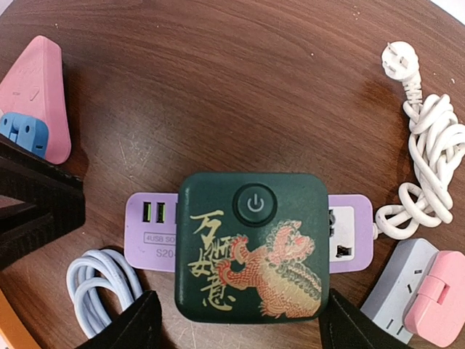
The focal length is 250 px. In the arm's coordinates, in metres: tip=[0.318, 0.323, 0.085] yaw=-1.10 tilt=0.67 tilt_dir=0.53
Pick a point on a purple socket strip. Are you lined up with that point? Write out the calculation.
Purple socket strip: pixel (150, 229)
Spot straight below the gripper: (239, 305)
Offset right in the picture ~ -0.057 m
Offset up in the picture ~ 0.034 m
Picture right, in the arm's axes = (cos(yaw), sin(yaw)) = (cos(-1.10), sin(-1.10)) = (0.454, -0.891)
Picture up, in the arm's axes = (-sin(yaw), cos(yaw)) = (0.891, 0.454)
Move = offset right * picture right + offset up * picture up = -0.057 * (0.454, -0.891) + 0.034 * (0.891, 0.454) = (0.004, 0.066) m
Target = tip + move = (0.318, 0.323) + (0.004, 0.066) = (0.322, 0.389) m
Distance to move = sqrt(0.004**2 + 0.066**2) = 0.066 m
Lined up (within 0.02 m)? 0.066 >= 0.02, so no
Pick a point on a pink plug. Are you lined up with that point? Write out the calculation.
Pink plug: pixel (429, 298)
Spot straight below the gripper: (239, 305)
Offset right in the picture ~ 0.125 m
Offset up in the picture ~ -0.024 m, ignoring height (the point only appears above the landing spot because of the viewpoint)
Picture right, in the arm's axes = (cos(yaw), sin(yaw)) = (cos(-1.10), sin(-1.10)) = (0.454, -0.891)
Picture up, in the arm's axes = (-sin(yaw), cos(yaw)) = (0.891, 0.454)
Move = offset right * picture right + offset up * picture up = 0.125 * (0.454, -0.891) + (-0.024) * (0.891, 0.454) = (0.035, -0.122) m
Target = tip + move = (0.318, 0.323) + (0.035, -0.122) = (0.353, 0.201) m
Distance to move = sqrt(0.035**2 + (-0.122)**2) = 0.127 m
Lined up (within 0.02 m)? 0.127 >= 0.02, so no
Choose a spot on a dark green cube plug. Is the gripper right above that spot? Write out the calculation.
Dark green cube plug: pixel (251, 243)
Spot straight below the gripper: (239, 305)
Offset right in the picture ~ 0.005 m
Offset up in the picture ~ 0.027 m
Picture right, in the arm's axes = (cos(yaw), sin(yaw)) = (cos(-1.10), sin(-1.10)) = (0.454, -0.891)
Picture up, in the arm's axes = (-sin(yaw), cos(yaw)) = (0.891, 0.454)
Move = offset right * picture right + offset up * picture up = 0.005 * (0.454, -0.891) + 0.027 * (0.891, 0.454) = (0.026, 0.008) m
Target = tip + move = (0.318, 0.323) + (0.026, 0.008) = (0.344, 0.331) m
Distance to move = sqrt(0.026**2 + 0.008**2) = 0.027 m
Lined up (within 0.02 m)? 0.027 >= 0.02, so no
